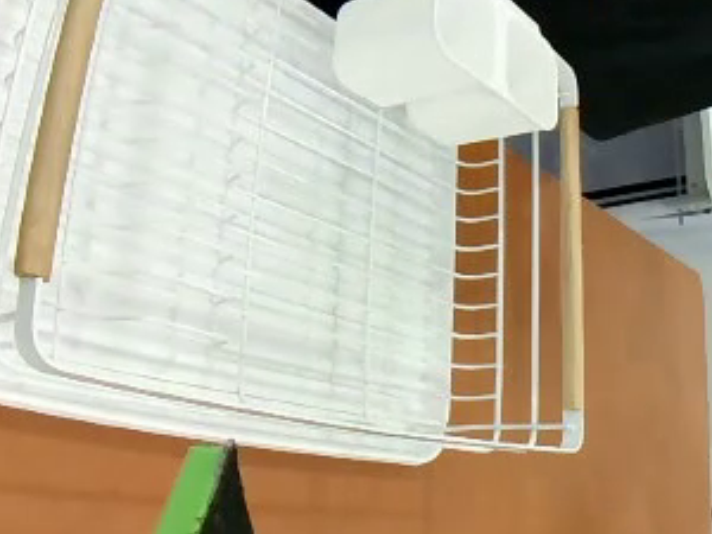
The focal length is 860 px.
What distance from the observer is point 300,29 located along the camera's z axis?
2.030ft

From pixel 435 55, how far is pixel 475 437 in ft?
1.11

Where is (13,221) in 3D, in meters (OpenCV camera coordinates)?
(-0.173, -0.021, 0.410)

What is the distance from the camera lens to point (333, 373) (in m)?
0.59

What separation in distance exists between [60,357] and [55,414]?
0.03 meters

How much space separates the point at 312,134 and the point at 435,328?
18.9 cm

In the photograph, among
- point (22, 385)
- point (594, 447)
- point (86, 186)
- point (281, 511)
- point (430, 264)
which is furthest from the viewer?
point (594, 447)

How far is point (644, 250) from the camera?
1.07m

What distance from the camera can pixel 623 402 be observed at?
947 millimetres

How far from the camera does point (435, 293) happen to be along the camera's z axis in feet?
2.28

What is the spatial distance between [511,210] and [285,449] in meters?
0.37

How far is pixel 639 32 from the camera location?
0.76 metres

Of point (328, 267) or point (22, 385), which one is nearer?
point (22, 385)

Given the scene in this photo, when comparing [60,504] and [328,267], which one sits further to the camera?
[328,267]

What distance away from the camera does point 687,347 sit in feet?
3.75

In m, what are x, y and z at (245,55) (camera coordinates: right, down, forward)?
(-0.077, -0.142, 0.571)

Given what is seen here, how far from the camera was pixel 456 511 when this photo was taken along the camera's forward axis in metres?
0.68

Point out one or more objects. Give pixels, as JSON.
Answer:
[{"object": "white wire rack", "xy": [264, 214]}]
